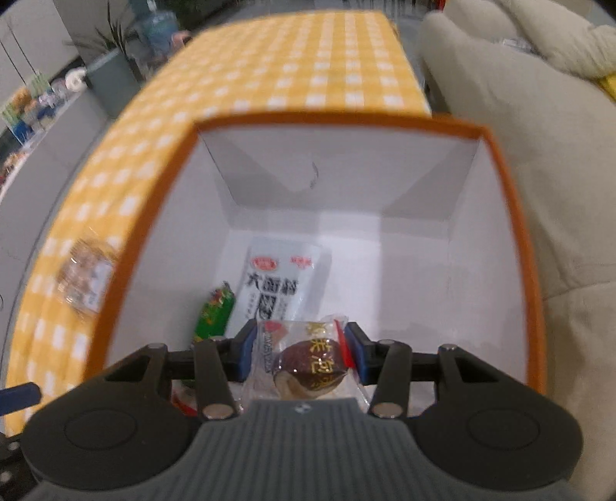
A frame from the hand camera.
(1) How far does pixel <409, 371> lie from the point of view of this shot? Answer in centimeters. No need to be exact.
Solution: It's about 7 centimeters away.
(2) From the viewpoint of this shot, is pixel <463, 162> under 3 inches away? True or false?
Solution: False.
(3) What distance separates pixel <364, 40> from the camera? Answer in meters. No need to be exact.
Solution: Approximately 0.47 meters.
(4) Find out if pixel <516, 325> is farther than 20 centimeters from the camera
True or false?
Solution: False.
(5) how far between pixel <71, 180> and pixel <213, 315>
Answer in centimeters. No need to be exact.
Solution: About 155 centimeters, straight-line.
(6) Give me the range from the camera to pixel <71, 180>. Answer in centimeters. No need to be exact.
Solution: Looks like 113 centimeters.
